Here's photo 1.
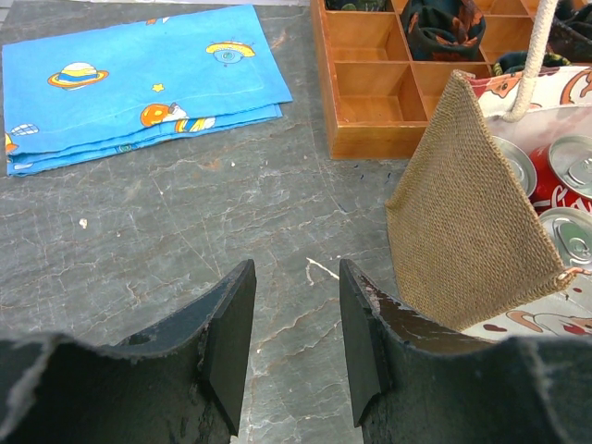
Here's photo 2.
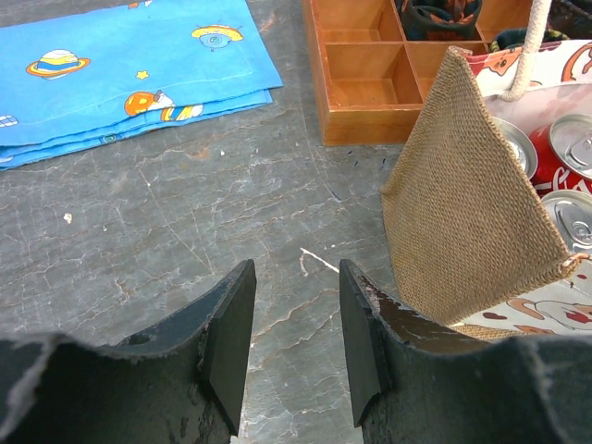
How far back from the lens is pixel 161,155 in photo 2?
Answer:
33.6 cm
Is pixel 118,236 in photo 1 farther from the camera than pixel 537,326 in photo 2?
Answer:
yes
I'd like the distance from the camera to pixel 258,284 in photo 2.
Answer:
28.7 cm
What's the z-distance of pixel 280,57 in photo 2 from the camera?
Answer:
40.3 cm
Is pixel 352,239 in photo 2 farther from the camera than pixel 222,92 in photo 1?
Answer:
no
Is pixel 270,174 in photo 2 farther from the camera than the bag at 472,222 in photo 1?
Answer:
yes
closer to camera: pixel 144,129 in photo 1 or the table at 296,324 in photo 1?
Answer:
the table at 296,324 in photo 1
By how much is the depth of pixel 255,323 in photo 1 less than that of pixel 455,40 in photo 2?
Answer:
7.6 cm
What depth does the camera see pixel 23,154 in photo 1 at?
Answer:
33.4 cm
